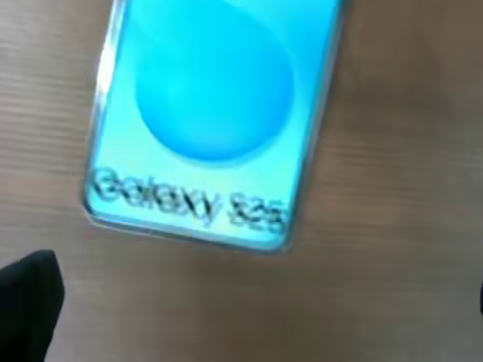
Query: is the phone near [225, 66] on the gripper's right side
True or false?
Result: false
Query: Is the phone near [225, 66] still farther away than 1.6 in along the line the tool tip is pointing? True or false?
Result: true
